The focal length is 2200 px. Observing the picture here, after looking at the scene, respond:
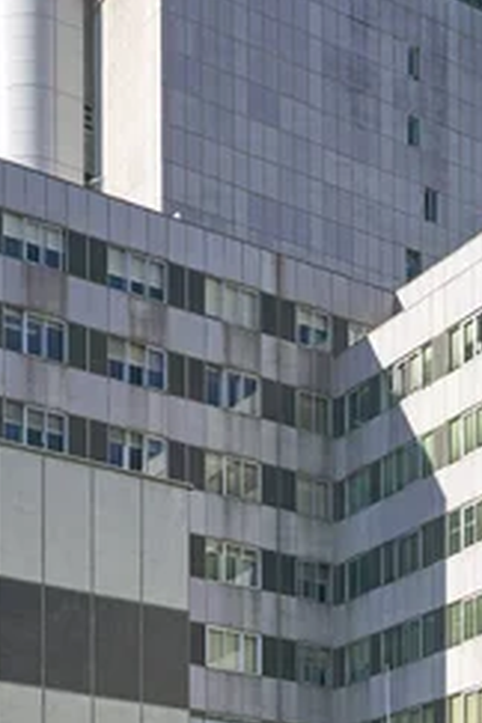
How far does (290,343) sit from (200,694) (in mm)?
12550

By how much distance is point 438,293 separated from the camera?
70.8 m

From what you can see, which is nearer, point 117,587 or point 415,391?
point 117,587

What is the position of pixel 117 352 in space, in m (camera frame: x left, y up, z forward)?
(3.97, 0.27, 71.52)

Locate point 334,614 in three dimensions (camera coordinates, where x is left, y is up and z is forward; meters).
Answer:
(-3.16, -8.55, 74.16)

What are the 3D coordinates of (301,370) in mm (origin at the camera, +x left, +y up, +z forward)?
(-2094, -306, 75808)

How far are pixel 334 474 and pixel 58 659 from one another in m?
43.4

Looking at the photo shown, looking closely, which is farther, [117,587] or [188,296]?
[188,296]

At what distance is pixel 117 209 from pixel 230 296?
4969mm

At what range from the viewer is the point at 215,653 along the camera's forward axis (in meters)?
71.8

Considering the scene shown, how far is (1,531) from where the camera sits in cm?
3254

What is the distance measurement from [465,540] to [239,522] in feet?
31.4

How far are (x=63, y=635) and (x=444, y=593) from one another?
117ft

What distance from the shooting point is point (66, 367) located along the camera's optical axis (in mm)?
70370

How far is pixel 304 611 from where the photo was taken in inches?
2908

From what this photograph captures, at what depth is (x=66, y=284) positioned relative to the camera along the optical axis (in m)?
70.8

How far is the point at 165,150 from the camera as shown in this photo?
263ft

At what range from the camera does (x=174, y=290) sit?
73.1 meters

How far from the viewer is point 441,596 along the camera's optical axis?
222 ft

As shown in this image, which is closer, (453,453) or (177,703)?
(177,703)

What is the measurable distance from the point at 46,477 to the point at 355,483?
41651mm
